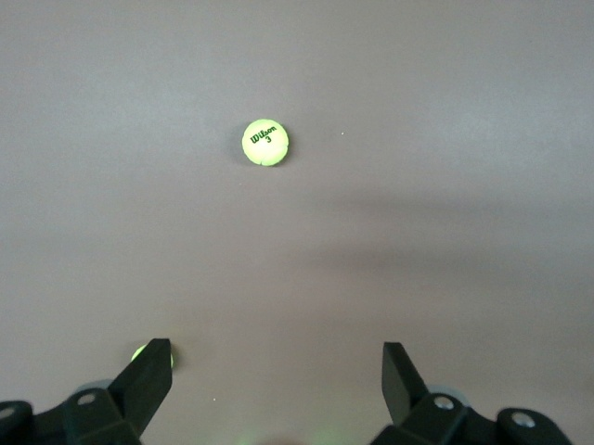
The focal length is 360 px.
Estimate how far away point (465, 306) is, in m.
0.64
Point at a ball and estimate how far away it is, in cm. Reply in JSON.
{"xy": [264, 141], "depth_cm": 51.5}
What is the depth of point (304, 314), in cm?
63.5
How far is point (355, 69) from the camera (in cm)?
55.9
